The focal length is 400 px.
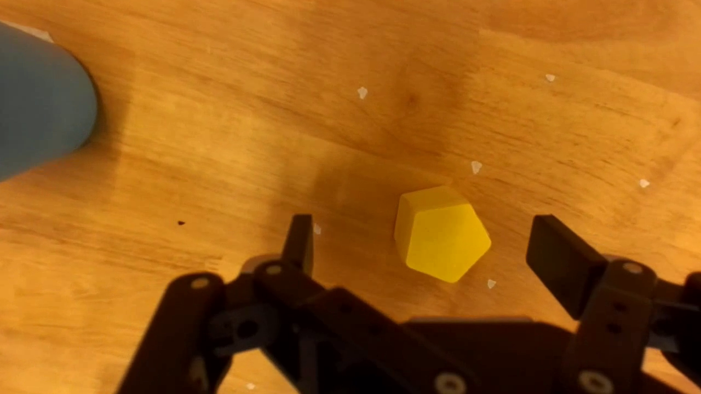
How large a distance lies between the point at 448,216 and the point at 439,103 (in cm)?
6.5

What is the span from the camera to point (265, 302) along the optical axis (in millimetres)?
108

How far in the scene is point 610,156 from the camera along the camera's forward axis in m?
0.22

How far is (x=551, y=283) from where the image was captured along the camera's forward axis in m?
0.14

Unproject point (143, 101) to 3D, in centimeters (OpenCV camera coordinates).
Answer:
(-11.0, -5.1, 21.1)

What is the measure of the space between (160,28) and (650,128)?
26.5 cm

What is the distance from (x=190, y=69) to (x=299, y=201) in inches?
3.50

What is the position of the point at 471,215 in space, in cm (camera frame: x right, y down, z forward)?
(5.6, 0.8, 18.9)

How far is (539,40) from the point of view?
0.21 meters

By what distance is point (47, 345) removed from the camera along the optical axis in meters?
0.24

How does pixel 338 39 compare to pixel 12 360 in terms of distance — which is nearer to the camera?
pixel 338 39

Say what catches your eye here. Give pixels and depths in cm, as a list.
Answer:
- yellow block (449,241): 19.1 cm

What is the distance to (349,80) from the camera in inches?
8.33

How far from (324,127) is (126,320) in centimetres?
16.2

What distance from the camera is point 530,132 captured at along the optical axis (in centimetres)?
21.9

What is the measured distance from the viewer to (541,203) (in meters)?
0.23
